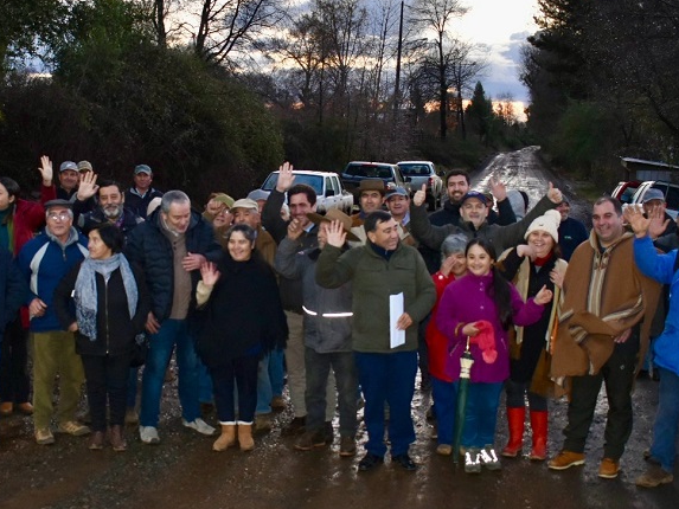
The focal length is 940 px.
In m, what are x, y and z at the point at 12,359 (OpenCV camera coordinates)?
(-2.82, 0.90, 7.98)

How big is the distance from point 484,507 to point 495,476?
668mm

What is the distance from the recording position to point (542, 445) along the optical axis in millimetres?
7185

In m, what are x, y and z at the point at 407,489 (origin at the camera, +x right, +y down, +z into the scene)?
(0.47, 1.64, 6.47)

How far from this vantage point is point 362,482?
6594 millimetres

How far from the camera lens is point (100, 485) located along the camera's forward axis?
633 centimetres

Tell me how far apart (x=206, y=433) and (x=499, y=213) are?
3575mm

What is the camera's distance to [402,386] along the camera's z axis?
6922mm

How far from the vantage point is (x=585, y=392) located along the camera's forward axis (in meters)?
6.84

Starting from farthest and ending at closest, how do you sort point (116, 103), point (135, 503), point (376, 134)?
1. point (376, 134)
2. point (116, 103)
3. point (135, 503)

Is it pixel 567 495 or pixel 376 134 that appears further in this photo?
pixel 376 134

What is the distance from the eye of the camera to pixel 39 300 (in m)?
7.07

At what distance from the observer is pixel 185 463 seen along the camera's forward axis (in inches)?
272

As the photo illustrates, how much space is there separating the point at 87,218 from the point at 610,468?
15.4 feet

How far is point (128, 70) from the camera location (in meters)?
23.6

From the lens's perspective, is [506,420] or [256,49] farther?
[256,49]

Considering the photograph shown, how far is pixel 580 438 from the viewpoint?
22.9 ft

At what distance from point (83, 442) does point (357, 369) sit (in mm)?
2223

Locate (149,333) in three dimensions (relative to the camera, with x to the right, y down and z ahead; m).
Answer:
(-1.49, 0.62, 7.30)

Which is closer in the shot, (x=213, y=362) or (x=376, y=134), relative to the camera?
(x=213, y=362)

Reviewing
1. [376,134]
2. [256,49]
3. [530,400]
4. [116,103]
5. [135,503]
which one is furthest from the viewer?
[376,134]

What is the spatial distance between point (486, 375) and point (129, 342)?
265 cm

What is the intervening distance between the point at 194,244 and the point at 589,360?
3126 mm
